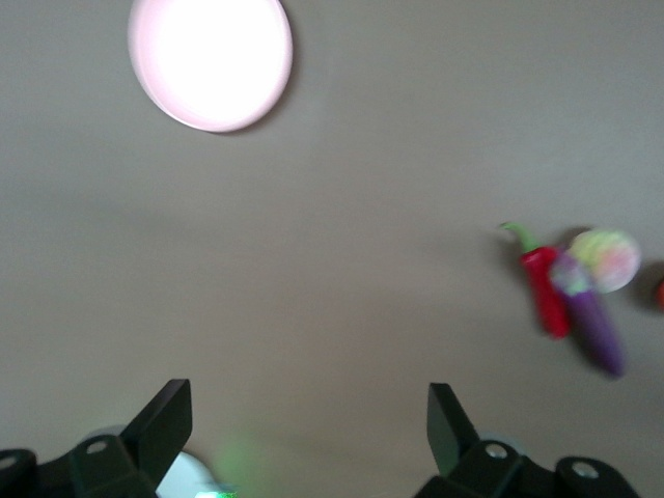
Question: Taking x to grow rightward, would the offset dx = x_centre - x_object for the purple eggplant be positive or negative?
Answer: negative

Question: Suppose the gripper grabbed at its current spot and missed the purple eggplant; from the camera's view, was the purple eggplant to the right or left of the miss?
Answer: right

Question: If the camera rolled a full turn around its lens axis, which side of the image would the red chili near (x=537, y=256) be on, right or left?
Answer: right

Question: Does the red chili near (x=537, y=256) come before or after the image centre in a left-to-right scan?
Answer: after

